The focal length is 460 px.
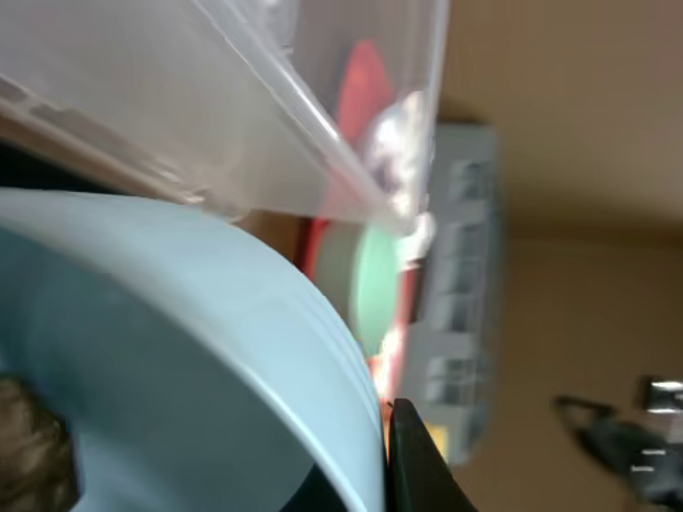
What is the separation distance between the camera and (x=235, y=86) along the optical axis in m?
0.133

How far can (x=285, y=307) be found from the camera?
0.080m

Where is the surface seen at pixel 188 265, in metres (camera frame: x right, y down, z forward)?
(-0.022, 0.001, 0.069)

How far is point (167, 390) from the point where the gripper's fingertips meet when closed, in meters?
0.050

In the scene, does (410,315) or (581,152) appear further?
(581,152)

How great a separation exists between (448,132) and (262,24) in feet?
1.477

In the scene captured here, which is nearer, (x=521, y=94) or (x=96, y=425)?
(x=96, y=425)

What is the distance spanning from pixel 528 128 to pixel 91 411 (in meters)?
0.704

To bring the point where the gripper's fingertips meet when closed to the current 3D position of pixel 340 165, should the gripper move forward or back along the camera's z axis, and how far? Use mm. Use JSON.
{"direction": "forward", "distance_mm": 61}

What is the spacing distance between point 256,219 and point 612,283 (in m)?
1.033

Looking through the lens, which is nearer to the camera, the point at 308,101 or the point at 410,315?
the point at 308,101

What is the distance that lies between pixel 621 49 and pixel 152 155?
0.525 m

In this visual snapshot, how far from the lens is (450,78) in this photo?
61.0cm

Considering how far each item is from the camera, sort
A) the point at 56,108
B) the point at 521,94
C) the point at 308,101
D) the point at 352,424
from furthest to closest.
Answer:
1. the point at 521,94
2. the point at 56,108
3. the point at 308,101
4. the point at 352,424

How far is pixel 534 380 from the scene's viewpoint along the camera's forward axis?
1079 millimetres

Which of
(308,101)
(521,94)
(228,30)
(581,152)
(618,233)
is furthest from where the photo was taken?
(618,233)

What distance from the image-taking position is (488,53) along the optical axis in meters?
0.545

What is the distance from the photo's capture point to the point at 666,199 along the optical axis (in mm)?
805

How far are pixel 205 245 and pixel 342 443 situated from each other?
3.9 cm

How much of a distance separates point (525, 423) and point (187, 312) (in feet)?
3.853

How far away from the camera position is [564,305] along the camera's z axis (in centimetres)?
108.6

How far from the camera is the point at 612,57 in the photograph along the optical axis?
0.506 meters

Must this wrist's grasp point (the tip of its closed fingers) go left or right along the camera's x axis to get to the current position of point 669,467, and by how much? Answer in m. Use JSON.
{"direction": "right", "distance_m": 0.334}

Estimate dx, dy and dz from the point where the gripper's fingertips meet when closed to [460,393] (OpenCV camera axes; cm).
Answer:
(14.4, 14.2, 48.3)

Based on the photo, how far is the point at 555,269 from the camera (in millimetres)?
1113

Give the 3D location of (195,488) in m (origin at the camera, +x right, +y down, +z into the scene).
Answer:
(-0.034, 0.056, 0.113)

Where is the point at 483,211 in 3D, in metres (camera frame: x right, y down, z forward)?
(0.197, -0.062, 0.626)
